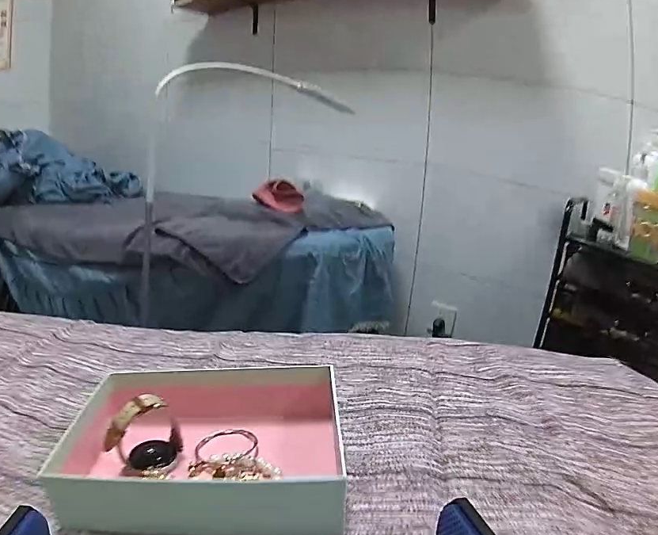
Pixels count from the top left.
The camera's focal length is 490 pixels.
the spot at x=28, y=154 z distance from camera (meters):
1.7
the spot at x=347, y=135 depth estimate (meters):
1.6
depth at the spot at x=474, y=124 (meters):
1.3
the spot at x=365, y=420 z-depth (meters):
0.4
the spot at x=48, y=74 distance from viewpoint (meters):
2.5
